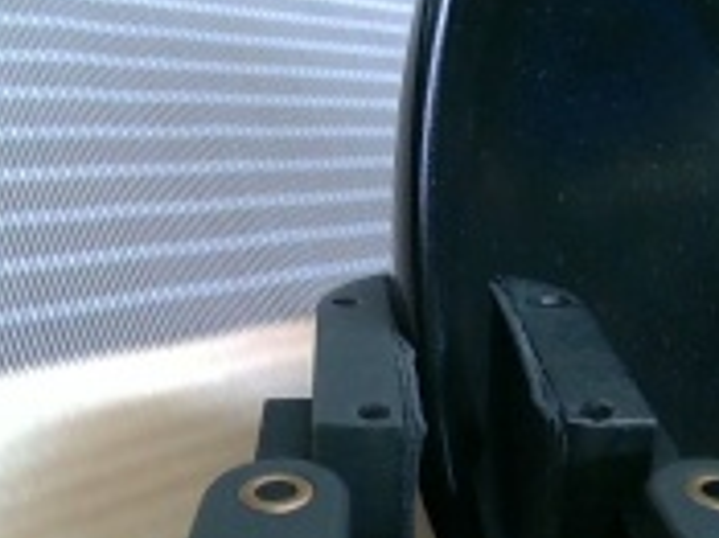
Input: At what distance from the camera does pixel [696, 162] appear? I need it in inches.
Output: Close to 7.7 in.
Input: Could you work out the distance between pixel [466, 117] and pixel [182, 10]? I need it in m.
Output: Straight line: 0.171 m.
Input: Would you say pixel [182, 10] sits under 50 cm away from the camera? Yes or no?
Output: Yes.
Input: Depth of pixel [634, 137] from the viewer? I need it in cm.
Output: It's about 18.6 cm away.
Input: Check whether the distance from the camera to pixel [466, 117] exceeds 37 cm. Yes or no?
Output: No.
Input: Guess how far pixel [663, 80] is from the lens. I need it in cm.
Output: 19.5 cm or so.
